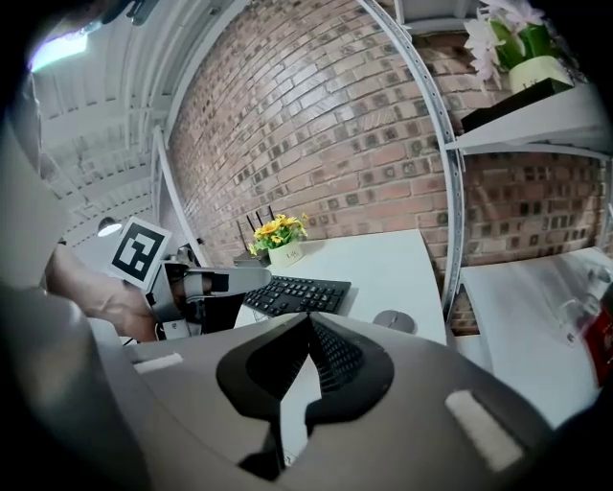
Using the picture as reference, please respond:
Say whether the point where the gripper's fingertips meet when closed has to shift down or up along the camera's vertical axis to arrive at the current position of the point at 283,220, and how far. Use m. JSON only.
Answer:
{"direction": "up", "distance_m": 0.126}

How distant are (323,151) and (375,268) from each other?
0.454 metres

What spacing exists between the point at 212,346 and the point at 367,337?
7.9 cm

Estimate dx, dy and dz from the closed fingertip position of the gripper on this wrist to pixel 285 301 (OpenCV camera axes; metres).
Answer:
(-0.043, 0.077, 0.188)

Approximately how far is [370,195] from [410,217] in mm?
162

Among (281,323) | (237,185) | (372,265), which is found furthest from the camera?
(237,185)

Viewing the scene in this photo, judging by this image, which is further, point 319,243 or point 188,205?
point 188,205

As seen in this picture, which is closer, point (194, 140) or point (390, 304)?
point (390, 304)

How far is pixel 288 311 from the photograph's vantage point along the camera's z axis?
0.265 metres

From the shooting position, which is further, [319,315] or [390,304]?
[390,304]

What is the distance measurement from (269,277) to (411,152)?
52.4 cm

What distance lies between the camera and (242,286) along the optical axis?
0.470 feet

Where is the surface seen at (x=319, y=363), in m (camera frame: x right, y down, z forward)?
(0.007, 0.091, 0.089)

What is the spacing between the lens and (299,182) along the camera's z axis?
0.610 metres

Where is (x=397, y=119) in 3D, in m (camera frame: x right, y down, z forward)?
(0.274, -0.381, 0.332)

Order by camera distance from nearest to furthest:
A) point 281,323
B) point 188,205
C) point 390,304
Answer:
point 281,323
point 390,304
point 188,205

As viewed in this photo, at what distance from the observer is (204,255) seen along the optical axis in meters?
1.693

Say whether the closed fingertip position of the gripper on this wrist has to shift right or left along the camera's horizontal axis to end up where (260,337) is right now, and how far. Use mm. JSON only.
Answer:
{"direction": "left", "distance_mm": 20}

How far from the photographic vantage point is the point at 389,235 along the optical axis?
475 mm

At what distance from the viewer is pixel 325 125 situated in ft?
1.476

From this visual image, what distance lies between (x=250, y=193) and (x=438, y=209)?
896mm

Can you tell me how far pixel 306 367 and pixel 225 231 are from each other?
4.105 ft

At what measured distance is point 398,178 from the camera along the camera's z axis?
413mm

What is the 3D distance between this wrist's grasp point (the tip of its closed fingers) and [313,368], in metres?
0.147

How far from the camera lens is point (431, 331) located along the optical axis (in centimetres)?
15.2

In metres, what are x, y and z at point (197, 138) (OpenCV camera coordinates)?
(-0.922, -0.845, 0.869)

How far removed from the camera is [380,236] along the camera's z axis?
0.492 m
